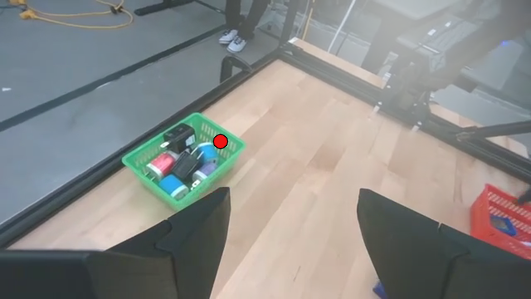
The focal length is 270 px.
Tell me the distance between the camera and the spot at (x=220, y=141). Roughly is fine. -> ~18 inches
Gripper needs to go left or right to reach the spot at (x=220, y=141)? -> left
